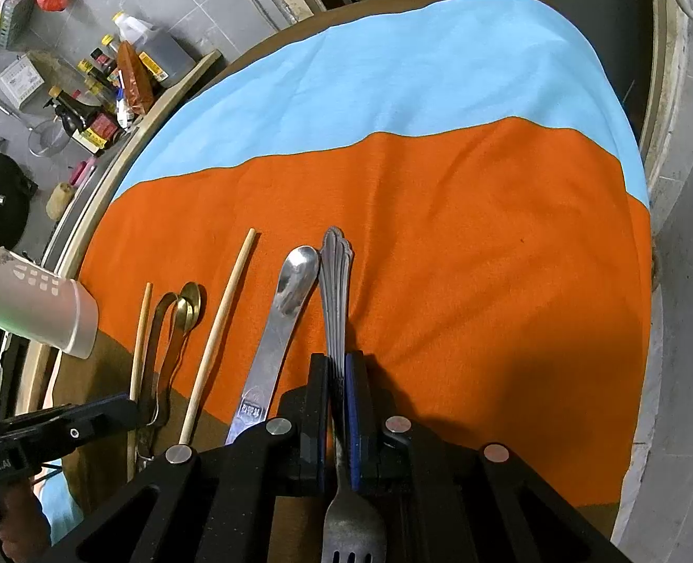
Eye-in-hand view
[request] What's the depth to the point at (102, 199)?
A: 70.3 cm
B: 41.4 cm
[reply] B
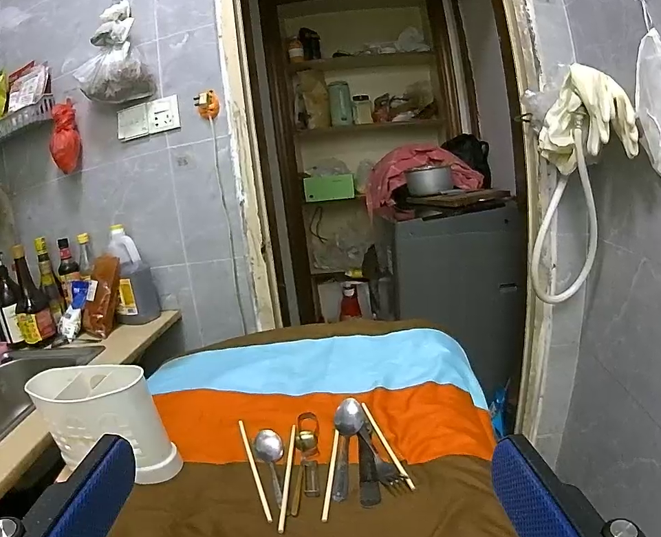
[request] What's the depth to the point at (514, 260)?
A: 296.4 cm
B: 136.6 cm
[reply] B
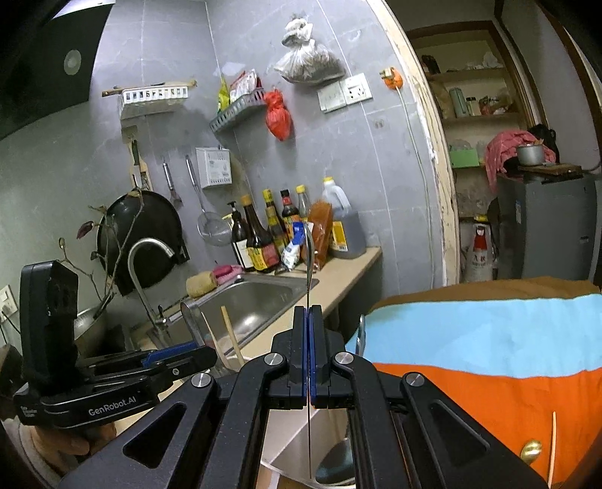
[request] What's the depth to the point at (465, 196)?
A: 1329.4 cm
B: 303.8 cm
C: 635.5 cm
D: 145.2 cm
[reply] D
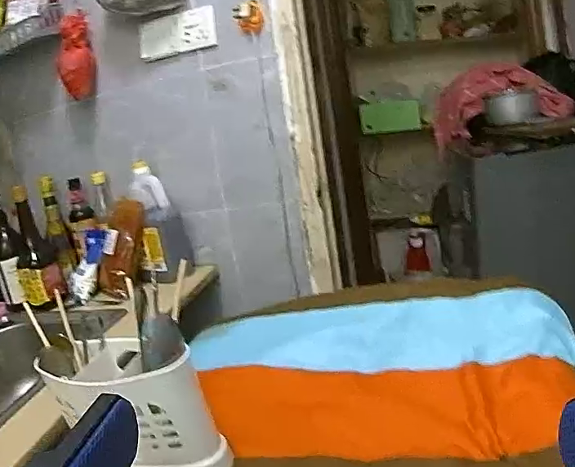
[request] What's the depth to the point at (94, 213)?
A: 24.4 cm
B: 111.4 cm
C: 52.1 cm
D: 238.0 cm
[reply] B
